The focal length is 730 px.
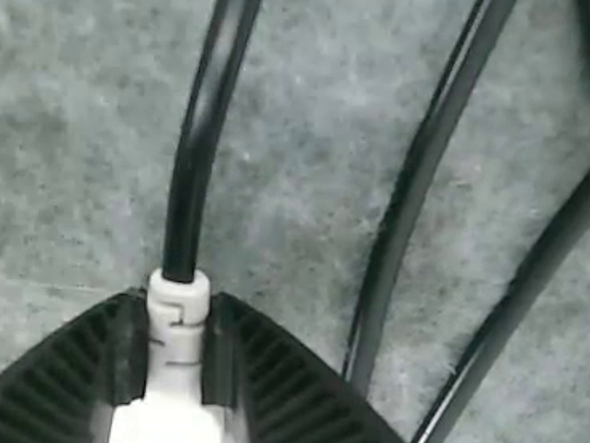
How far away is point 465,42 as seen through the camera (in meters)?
0.12

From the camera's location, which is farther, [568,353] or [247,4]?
[568,353]

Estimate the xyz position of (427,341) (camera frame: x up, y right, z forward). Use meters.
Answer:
(-0.023, 0.025, 0.145)

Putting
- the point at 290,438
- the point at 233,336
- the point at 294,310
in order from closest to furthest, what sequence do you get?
the point at 290,438 → the point at 233,336 → the point at 294,310

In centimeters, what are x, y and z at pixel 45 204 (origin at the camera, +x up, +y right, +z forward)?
(0.3, -4.6, 13.0)

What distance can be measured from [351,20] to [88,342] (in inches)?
2.64

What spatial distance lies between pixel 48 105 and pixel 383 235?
0.06m

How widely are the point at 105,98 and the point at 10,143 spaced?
1.9cm

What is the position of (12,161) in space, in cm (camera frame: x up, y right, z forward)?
(1.1, -5.1, 12.6)

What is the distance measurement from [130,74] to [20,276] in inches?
1.78

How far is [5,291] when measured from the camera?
136 mm

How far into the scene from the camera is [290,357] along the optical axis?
113mm

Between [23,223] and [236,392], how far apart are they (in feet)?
0.17

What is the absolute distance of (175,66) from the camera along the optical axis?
12.2 centimetres

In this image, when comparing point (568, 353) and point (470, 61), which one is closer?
point (470, 61)

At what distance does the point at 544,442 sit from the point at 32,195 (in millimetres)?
113

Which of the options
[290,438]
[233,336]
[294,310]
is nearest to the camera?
[290,438]

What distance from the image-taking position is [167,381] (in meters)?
0.13

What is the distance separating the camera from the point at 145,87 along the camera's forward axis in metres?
0.12

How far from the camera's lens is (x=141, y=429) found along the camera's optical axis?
0.13 metres

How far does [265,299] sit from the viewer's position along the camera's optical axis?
0.458ft

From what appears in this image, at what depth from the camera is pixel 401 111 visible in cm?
12.7
